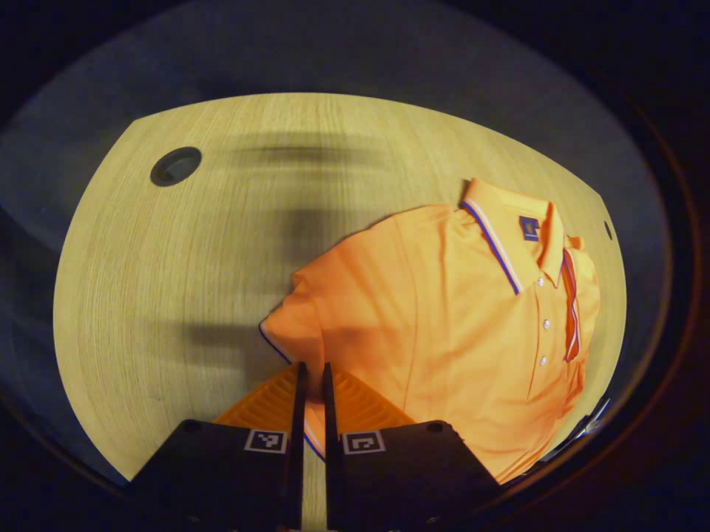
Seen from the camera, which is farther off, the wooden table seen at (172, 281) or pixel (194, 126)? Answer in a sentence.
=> Comparing how far the wooden table seen at (172, 281) and pixel (194, 126) are from the camera, the farther is pixel (194, 126).
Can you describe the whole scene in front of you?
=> An orange polo shirt with striped trim lies on a light wooden table, with its collar toward the right. Your gripper, with black jaws and orange parts, is at the bottom by the edge of a sleeve. There is a round dark hole in the tabletop at the upper left, and the surroundings are dark.
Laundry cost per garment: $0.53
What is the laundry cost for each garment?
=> The laundry cost is $0.53 per garment.
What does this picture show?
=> It shows a gripper at the sleeve of an orange polo shirt lying on a light wooden table.
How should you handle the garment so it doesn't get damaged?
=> Grip the fabric gently near an edge and move it slowly so it doesn't stretch or snag.
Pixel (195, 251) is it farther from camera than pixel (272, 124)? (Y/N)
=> N
